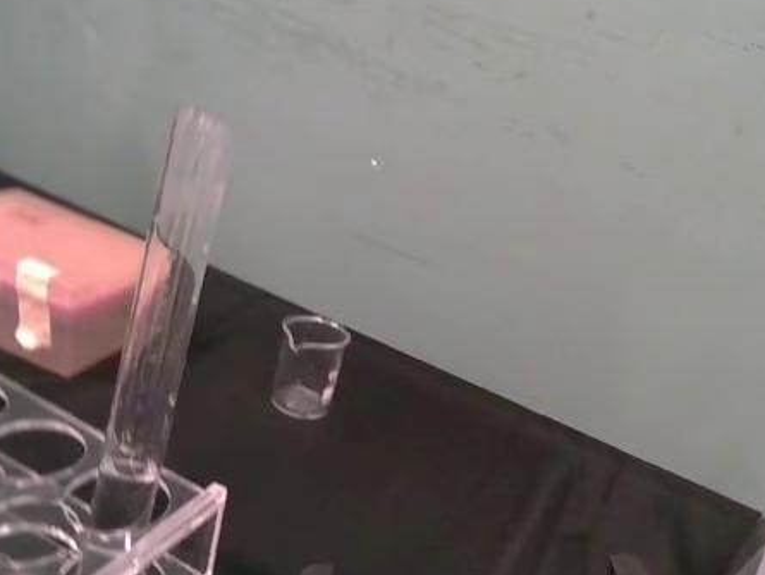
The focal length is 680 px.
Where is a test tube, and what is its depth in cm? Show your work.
Location: (195, 176)
Endpoints: (115, 528), (208, 115)
Apparent size = sqrt((208 - 115)**2 + (528 - 115)**2) = 423 px
Physical size ~ 13.1 cm
Distance from the camera = focal length * physical size / apparent size = 680 * 13.1 / 423 = 21.1 cm
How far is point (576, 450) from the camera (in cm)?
45.2
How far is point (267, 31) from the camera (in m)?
0.76
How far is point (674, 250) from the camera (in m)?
0.68
